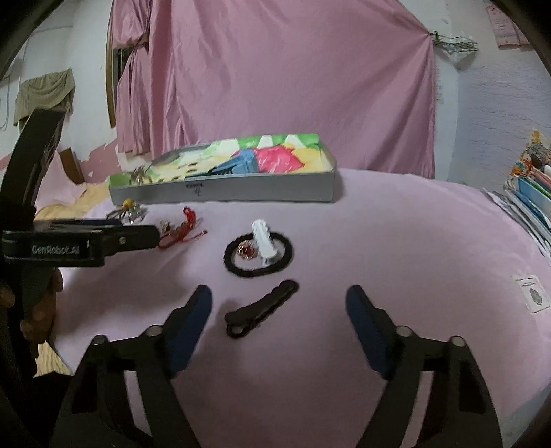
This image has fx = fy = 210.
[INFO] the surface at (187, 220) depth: 214 mm.
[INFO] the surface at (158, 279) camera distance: 147 mm.
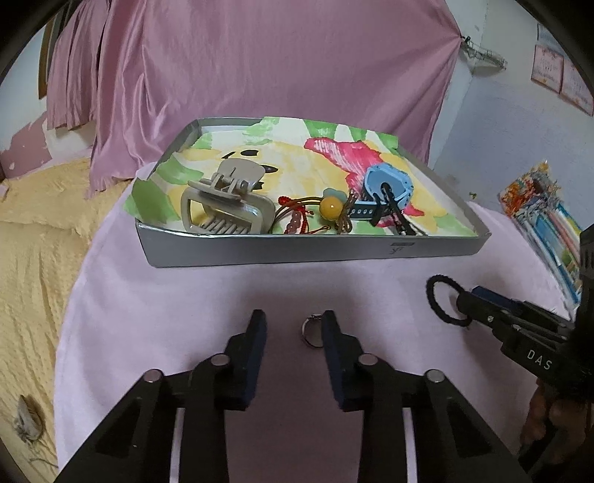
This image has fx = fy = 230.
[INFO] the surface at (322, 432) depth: 90 mm.
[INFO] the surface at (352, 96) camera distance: 770 mm.
